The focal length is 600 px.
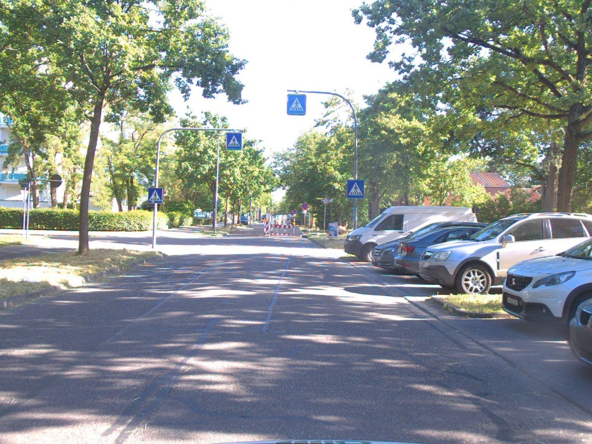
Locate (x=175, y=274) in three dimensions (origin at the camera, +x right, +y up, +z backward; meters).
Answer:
(-3.33, -1.37, -16.45)

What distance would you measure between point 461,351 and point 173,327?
3770 mm

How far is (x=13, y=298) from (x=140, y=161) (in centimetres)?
5072

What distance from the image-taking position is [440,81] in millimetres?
20630

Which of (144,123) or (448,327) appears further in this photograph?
(144,123)

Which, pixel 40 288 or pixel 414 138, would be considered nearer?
pixel 40 288

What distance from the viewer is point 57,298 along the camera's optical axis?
11.3 m

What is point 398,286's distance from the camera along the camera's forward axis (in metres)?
14.0

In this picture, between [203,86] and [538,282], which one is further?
[203,86]

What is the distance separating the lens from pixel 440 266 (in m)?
12.8

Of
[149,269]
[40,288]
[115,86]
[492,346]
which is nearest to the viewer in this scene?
[492,346]

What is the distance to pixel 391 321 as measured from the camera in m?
9.11

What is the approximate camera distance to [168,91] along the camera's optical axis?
2345 centimetres

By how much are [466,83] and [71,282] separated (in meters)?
13.7

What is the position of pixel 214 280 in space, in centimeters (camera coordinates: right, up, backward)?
(-196, -134, -1445)

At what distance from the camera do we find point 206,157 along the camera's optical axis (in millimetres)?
59061

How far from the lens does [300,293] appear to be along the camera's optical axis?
39.9ft

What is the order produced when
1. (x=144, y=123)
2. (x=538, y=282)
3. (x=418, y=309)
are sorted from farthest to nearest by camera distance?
1. (x=144, y=123)
2. (x=418, y=309)
3. (x=538, y=282)

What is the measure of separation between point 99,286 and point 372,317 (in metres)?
6.84

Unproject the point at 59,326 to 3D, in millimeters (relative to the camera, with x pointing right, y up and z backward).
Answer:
(-3361, -1409, -8457)

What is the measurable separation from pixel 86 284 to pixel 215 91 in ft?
25.2

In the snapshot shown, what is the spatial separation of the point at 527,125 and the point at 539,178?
52.9 ft

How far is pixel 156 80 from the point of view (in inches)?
897
